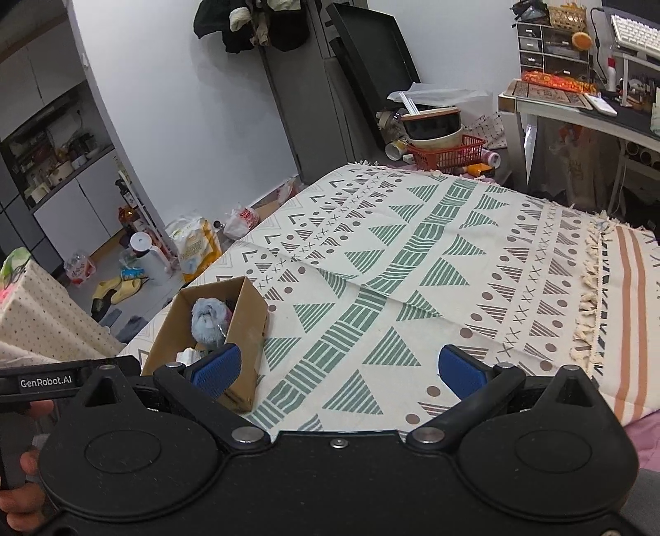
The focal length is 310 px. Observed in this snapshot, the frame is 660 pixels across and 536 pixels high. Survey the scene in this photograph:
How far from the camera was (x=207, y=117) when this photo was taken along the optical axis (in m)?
1.36

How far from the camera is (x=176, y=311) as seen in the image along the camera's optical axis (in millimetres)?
491

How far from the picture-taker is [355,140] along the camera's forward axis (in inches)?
58.21

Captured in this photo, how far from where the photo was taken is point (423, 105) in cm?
81.3

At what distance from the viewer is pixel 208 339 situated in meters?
0.45

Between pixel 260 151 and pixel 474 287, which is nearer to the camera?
pixel 474 287

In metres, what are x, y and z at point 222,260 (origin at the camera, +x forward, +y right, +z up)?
(0.705, -0.278, 0.027)

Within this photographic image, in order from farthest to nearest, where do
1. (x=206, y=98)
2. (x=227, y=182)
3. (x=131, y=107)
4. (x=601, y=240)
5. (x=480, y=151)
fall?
(x=227, y=182) > (x=206, y=98) > (x=131, y=107) > (x=480, y=151) > (x=601, y=240)

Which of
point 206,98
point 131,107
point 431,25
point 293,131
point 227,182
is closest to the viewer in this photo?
point 431,25

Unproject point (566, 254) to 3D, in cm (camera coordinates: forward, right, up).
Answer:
(44.8, 41.3, 3.1)

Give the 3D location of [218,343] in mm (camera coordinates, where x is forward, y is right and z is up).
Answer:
(454, -190, -113)

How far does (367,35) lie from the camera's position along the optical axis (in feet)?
2.62

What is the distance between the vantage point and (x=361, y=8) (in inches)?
30.45

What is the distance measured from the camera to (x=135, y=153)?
3.803ft

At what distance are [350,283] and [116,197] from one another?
8.180ft

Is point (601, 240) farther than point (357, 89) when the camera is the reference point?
No

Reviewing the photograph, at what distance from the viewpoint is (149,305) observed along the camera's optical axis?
1.42 metres

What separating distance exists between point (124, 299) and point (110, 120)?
3.354 feet

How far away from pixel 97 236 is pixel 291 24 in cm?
221.9

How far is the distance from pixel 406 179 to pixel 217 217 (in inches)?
47.50

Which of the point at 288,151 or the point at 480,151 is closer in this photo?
the point at 480,151

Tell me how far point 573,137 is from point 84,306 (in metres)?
2.73

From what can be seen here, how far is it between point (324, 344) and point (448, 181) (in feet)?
1.64
